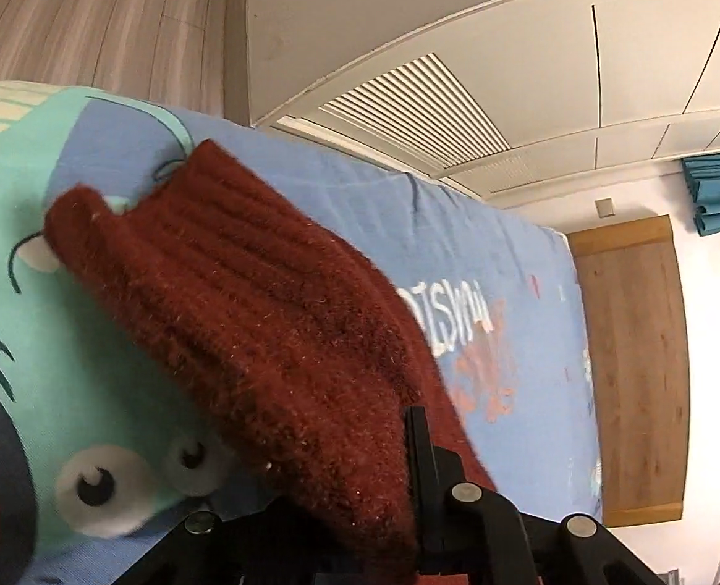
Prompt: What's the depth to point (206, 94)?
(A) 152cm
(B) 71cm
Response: (B)

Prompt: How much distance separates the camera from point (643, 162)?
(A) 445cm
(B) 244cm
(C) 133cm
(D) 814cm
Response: (C)

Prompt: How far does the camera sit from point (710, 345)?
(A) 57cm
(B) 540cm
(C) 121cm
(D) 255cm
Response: (C)

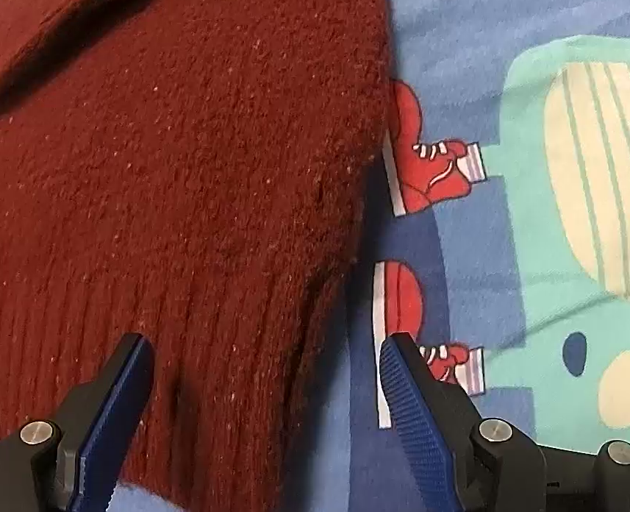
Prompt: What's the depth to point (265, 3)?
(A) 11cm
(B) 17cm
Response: (B)

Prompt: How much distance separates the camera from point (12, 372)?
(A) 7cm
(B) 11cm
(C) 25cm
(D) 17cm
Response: (D)

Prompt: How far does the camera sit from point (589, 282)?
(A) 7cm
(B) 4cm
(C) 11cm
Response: (C)

